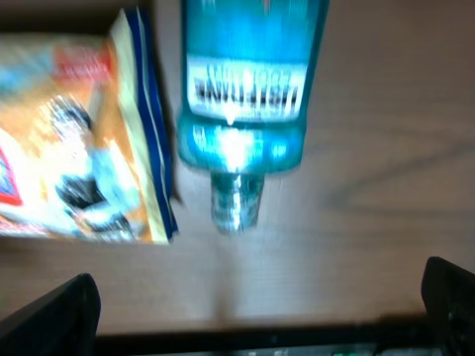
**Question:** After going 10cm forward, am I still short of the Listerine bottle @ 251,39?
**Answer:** no

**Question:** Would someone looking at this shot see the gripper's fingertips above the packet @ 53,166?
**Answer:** No.

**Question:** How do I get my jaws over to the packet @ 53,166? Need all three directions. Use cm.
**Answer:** The fingertips need to go 9.6cm to the left, 1.1cm up and 7.1cm forward.

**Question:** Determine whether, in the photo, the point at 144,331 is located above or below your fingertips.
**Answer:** The point at 144,331 appears below the fingertips in the photo.

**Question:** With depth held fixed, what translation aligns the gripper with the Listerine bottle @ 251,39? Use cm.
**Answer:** It needs 0.0cm to the right and 6.8cm up.

